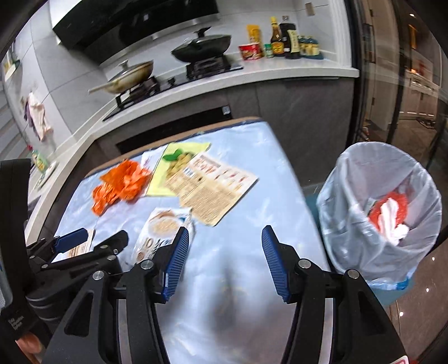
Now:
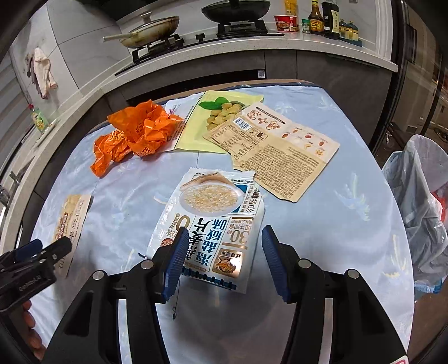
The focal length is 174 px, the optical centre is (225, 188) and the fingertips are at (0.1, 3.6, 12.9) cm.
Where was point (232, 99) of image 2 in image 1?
[187, 149]
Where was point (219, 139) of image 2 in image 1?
[173, 186]
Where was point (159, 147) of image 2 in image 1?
[136, 194]
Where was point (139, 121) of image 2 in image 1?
[121, 175]
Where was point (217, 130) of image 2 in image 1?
[172, 179]
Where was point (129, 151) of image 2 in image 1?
[117, 197]
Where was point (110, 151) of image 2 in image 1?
[104, 197]
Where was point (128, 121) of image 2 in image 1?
[113, 178]
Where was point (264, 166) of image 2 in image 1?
[199, 203]
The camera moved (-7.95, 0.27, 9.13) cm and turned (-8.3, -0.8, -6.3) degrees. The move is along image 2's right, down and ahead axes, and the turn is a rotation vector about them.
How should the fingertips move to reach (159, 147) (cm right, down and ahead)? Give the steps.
Match in image 1: (136, 194)
Lens distortion: too large to triangulate
Depth ≈ 22.7 cm
Right of the camera ≈ -9.2 cm
Down from the camera ≈ -5.7 cm
Offset = (right, down, depth) - fingertips = (-9.2, -5.7, 22.7) - (0.1, 3.6, 12.9) = (-9.3, -9.3, 9.8) cm
Would the fingertips close on that exact spot? no
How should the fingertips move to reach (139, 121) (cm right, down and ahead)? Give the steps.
Match in image 1: (121, 175)
Lens distortion: too large to triangulate
Depth ≈ 20.1 cm
Right of the camera ≈ -11.5 cm
Down from the camera ≈ -9.0 cm
Offset = (right, down, depth) - fingertips = (-11.5, -9.0, 20.1) - (0.1, 3.6, 12.9) = (-11.6, -12.6, 7.2) cm
Would the fingertips close on that exact spot? no
